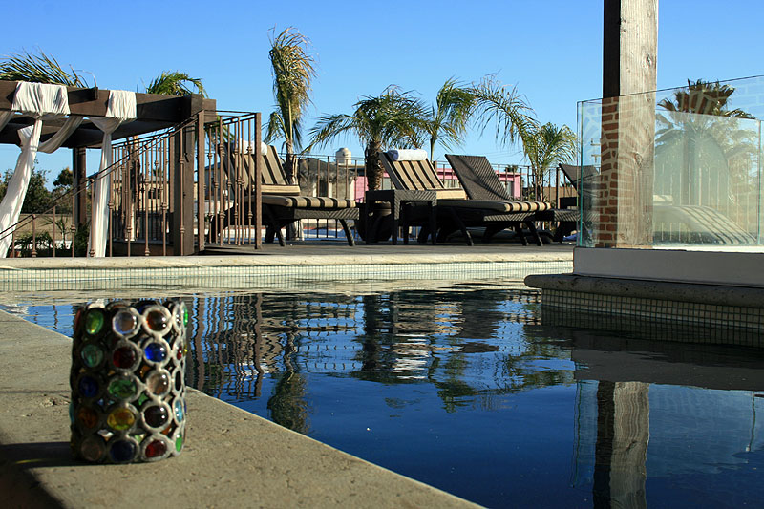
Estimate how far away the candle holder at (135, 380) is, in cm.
163.7
